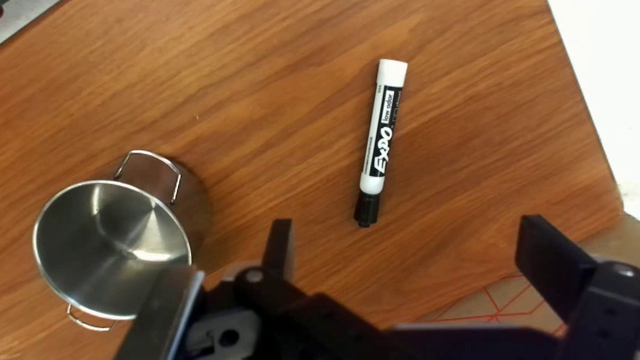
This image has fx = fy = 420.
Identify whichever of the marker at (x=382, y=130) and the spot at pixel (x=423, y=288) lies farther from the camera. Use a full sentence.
Ranking the marker at (x=382, y=130) and the spot at pixel (x=423, y=288) by depth, the farther comes out as the spot at pixel (x=423, y=288).
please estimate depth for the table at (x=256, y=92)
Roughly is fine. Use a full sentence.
The camera is separated from the table at (x=256, y=92) by 29 centimetres.
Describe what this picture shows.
A black gripper is above a wood-grain surface with a black and white marker and a shiny metal pot with two handles on it.
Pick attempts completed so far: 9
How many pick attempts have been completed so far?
So far, 9 pick attempts have been completed.
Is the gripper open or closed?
open
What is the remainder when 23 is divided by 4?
The remainder is 3.
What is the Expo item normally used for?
writing on whiteboards
